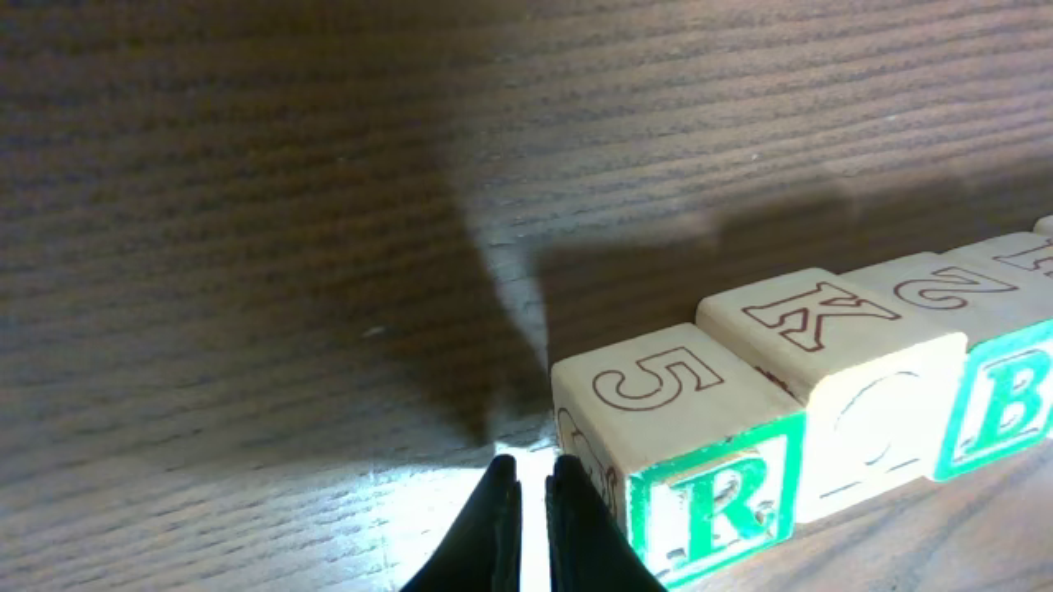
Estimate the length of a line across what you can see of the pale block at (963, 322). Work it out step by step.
Actual size ≈ 4.1 cm
Edge pixels: (932, 253), (1020, 449)
Size in the image = sqrt((1020 - 932)^2 + (449 - 253)^2) = 215 px
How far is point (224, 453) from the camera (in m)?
0.083
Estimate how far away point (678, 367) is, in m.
0.089
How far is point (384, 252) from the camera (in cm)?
7.9
